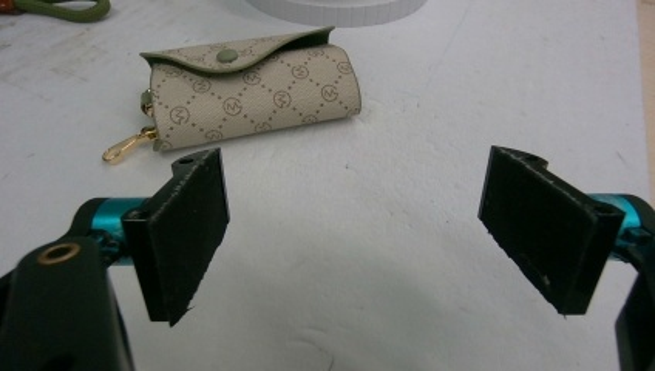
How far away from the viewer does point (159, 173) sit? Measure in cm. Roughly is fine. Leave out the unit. 16
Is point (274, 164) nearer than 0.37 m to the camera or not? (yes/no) Yes.
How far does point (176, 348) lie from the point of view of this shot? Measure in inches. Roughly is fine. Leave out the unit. 4
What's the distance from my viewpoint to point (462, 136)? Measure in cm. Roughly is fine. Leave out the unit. 18
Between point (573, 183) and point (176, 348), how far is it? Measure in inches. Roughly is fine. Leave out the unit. 7
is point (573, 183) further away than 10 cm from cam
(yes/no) Yes.
